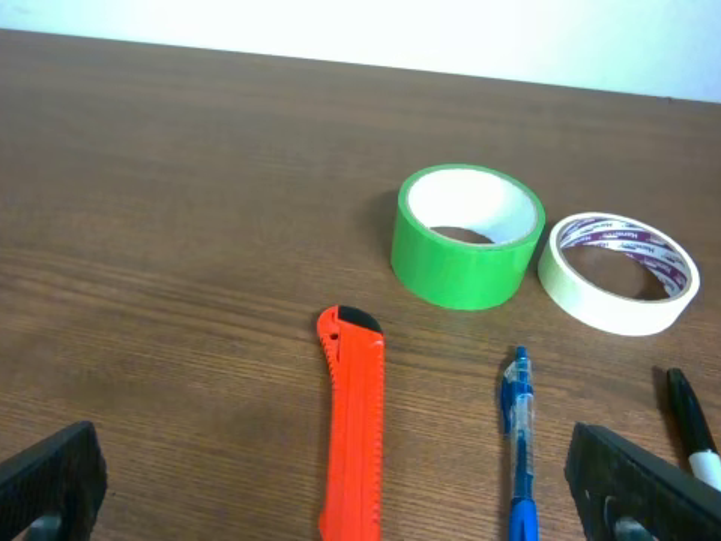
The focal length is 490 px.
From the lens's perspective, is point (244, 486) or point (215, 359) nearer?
point (244, 486)

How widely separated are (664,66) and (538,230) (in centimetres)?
39.0

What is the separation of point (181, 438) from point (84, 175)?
10.43 inches

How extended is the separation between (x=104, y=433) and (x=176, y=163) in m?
0.248

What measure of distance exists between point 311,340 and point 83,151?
0.294 m

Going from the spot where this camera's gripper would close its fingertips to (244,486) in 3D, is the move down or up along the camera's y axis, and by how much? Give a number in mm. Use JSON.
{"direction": "down", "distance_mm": 65}

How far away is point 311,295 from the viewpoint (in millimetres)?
311

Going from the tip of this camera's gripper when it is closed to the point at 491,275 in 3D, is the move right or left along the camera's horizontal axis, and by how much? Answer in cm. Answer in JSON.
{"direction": "right", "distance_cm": 8.1}

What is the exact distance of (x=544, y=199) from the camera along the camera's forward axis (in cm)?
40.2

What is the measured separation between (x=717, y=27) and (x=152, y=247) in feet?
1.919

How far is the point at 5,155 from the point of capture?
40.6 centimetres

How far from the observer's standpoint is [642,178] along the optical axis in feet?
1.422

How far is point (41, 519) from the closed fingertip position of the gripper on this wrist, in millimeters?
51

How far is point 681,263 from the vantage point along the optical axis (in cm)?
31.8

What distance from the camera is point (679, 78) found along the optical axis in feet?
1.789

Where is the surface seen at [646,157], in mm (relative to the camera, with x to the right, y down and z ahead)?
(265, -105, 460)

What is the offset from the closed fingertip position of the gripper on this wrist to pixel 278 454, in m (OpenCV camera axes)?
(-0.035, 0.055, 0.140)

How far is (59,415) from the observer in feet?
0.790

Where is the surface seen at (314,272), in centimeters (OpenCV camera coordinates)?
(-3.1, 0.2, 32.5)

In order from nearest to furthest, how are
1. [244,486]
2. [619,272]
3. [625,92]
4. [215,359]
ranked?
1. [244,486]
2. [215,359]
3. [619,272]
4. [625,92]

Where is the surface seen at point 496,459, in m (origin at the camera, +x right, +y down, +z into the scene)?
(0.066, 0.092, 0.240)

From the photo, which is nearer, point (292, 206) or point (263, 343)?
point (263, 343)

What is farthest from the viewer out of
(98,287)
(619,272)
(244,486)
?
(619,272)

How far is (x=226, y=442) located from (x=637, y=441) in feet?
0.680

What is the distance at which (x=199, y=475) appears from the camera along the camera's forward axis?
225 millimetres

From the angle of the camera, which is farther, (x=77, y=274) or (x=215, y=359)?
(x=77, y=274)

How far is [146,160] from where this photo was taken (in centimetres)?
41.2
